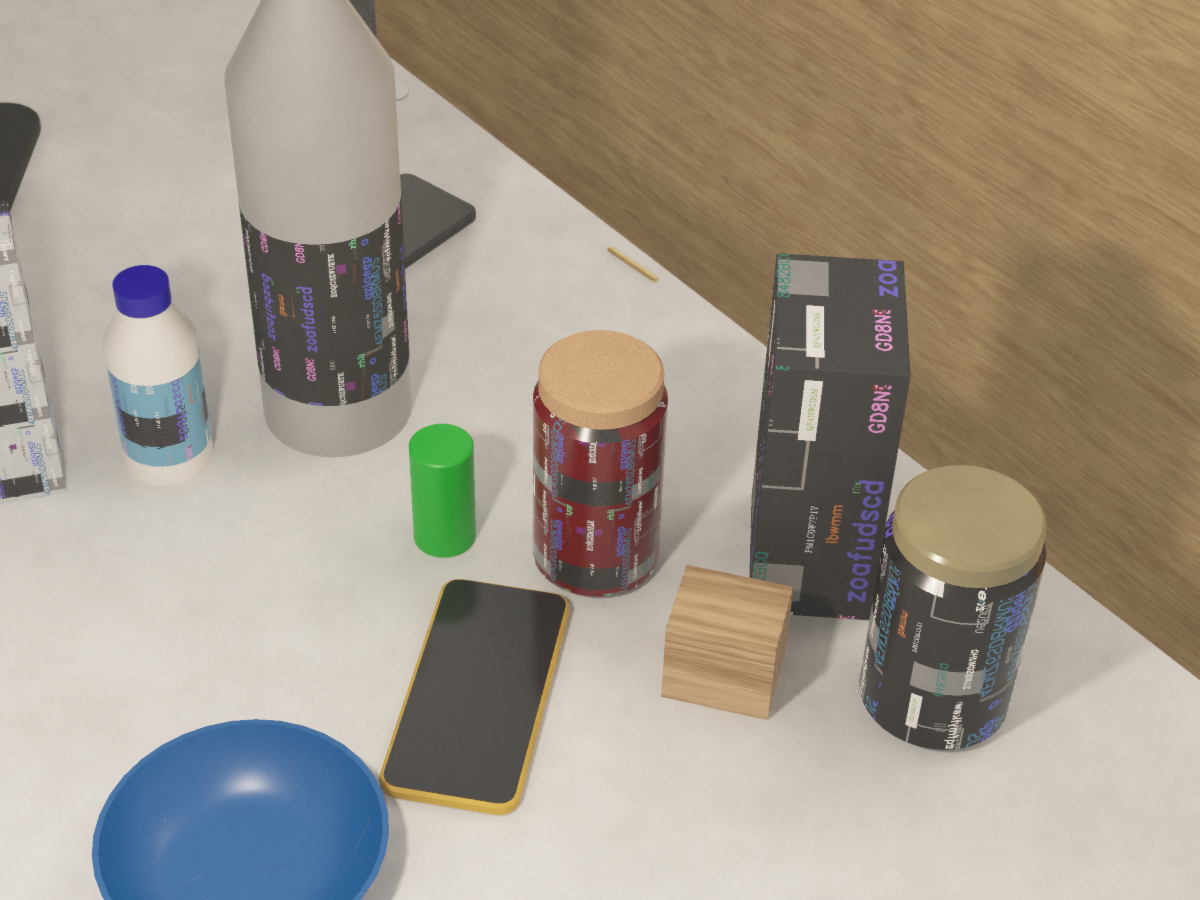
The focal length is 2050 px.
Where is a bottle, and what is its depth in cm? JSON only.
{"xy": [156, 381], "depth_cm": 111.9}
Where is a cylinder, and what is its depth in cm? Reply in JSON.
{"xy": [443, 490], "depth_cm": 109.9}
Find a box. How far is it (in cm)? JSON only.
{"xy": [829, 429], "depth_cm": 101.6}
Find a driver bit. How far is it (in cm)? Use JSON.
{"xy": [632, 264], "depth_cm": 132.7}
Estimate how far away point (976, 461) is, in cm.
162.6
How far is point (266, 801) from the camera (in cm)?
100.6
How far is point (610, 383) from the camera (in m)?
1.035
